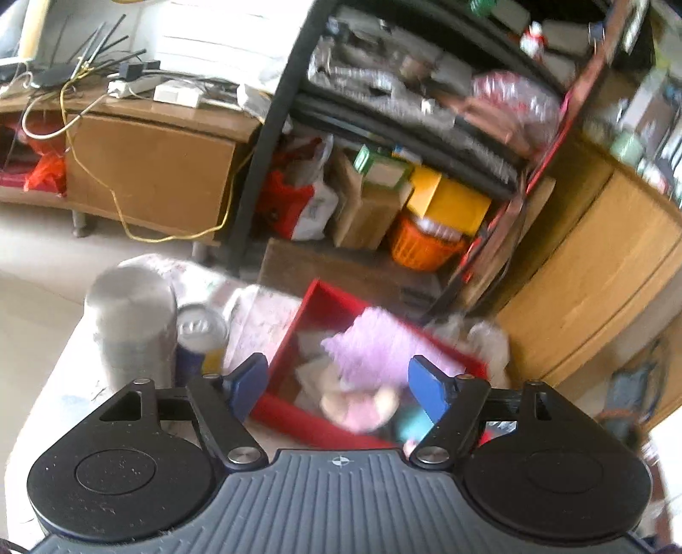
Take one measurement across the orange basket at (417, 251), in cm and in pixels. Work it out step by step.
Real span ≈ 18.5 cm
Opposite edges: (390, 234), (448, 259)
Span in the image = √((448 - 390)² + (259 - 234)²) = 63 px
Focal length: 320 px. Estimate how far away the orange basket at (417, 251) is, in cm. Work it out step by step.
Depth = focal length · real span / span in the image = 320 · 18.5 / 63 = 94.0 cm
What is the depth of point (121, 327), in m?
0.147
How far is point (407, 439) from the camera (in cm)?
30.6
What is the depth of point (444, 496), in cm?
4.6
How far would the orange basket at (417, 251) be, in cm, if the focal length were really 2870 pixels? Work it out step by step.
Depth = focal length · real span / span in the image = 2870 · 18.5 / 63 = 842.8 cm
